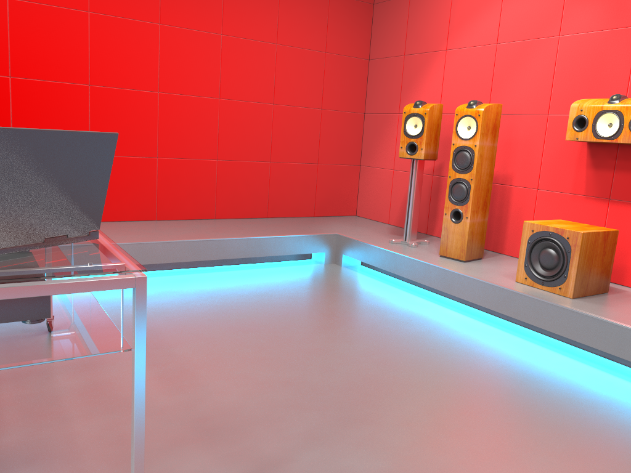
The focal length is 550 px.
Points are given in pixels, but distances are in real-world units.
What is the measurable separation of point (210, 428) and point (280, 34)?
3660mm

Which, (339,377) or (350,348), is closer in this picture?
(339,377)

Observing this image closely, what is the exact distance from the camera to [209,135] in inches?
176

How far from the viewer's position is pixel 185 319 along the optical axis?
2.90 metres

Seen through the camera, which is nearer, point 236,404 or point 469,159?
point 236,404

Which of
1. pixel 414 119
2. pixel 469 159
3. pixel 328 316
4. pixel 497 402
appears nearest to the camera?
pixel 497 402

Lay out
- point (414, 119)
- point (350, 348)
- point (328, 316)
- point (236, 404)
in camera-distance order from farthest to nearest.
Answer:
point (414, 119) > point (328, 316) > point (350, 348) > point (236, 404)

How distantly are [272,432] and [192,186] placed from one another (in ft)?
9.72

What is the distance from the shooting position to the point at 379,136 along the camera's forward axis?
511 cm

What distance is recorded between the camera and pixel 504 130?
3928 millimetres

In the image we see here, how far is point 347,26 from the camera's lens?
4993 millimetres

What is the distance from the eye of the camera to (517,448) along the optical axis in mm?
1871

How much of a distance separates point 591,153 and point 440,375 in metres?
1.90

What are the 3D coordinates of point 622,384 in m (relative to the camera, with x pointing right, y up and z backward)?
(1.39, -0.67, -2.46)

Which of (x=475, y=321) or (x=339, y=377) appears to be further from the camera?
(x=475, y=321)

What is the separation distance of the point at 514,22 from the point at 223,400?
326cm

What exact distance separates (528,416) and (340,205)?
3.43 m

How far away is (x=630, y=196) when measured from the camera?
3211 millimetres

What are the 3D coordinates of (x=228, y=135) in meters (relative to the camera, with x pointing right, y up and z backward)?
(-0.72, 0.85, -4.57)

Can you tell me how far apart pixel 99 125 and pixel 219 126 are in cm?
94

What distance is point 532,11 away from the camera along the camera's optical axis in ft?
12.1

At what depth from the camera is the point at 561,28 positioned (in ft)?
11.6

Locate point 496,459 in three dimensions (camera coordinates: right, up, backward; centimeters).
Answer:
(59, -73, -179)
